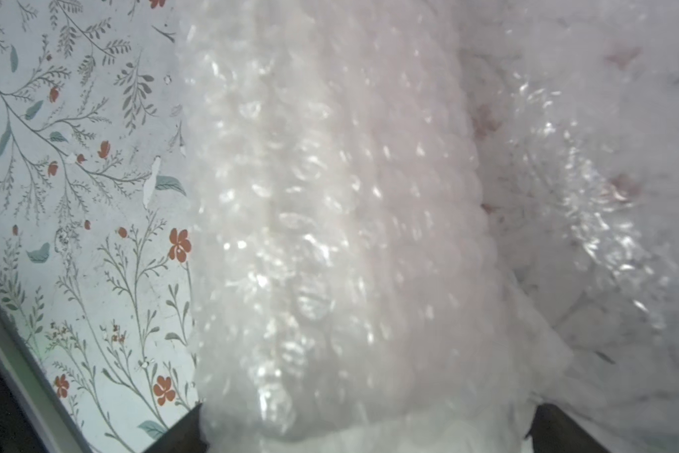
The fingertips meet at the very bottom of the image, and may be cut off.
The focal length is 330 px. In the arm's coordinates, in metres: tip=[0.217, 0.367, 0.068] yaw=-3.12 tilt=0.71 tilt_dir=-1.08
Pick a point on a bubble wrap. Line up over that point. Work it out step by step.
Bubble wrap: at (319, 194)
Going straight down, the gripper lands at: (423, 382)
Gap right in the image: about -0.003 m
Gap up in the image: about 0.055 m
Image right, in the arm's axes = (cos(yaw), sin(yaw)) = (cos(-3.12), sin(-3.12)) = (-1.000, -0.022)
Image up, in the arm's axes = (-sin(yaw), cos(yaw)) = (0.022, -1.000)
Move = gap right * image right + gap up * image up = -0.003 * (-1.000, -0.022) + 0.055 * (0.022, -1.000) = (0.004, -0.055) m
Goal = tip + move = (0.217, 0.367) + (0.004, -0.055) = (0.221, 0.312) m
Length of the move = sqrt(0.004^2 + (-0.055)^2) = 0.055 m
Already lined up (within 0.02 m)? 0.055 >= 0.02, so no
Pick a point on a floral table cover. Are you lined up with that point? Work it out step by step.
Floral table cover: at (51, 153)
Going straight down, the gripper lands at: (423, 382)
Gap right in the image: about -0.283 m
Gap up in the image: about 0.132 m
Image right, in the arm's axes = (cos(yaw), sin(yaw)) = (cos(-3.12), sin(-3.12)) = (-1.000, -0.022)
Image up, in the arm's axes = (-sin(yaw), cos(yaw)) = (0.022, -1.000)
Move = gap right * image right + gap up * image up = -0.283 * (-1.000, -0.022) + 0.132 * (0.022, -1.000) = (0.286, -0.126) m
Goal = tip + move = (0.217, 0.367) + (0.286, -0.126) = (0.503, 0.241) m
Length of the move = sqrt(0.286^2 + (-0.126)^2) = 0.313 m
Lined up (within 0.02 m)? 0.313 >= 0.02, so no
